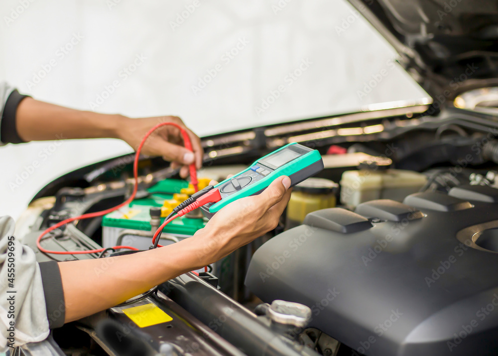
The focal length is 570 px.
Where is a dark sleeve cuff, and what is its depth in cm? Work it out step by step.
Position in the image: (53, 293)
Opposite edges: (49, 261), (58, 327)
Size in pixels = √((58 − 49)² + (327 − 261)²) = 67 px
Actual size ≈ 9.5 cm
Distance = focal length × actual size / size in pixels = 570 × 9.5 / 67 = 80.8 cm
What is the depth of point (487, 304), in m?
0.799
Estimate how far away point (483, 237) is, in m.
1.031
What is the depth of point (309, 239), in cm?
97.7
